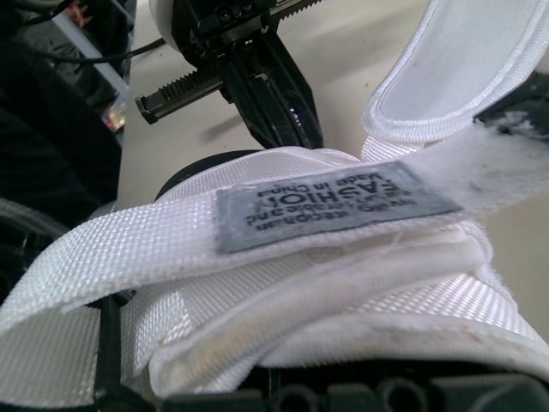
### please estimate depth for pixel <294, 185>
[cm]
7.2 cm, roughly.

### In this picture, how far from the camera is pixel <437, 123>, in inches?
Its depth is about 5.0 in.

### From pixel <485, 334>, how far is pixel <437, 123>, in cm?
~8.9 cm

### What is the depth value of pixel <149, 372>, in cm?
Around 6.7 cm.

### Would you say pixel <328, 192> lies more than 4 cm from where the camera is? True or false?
True.

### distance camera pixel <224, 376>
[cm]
I'd estimate 6.4 cm.

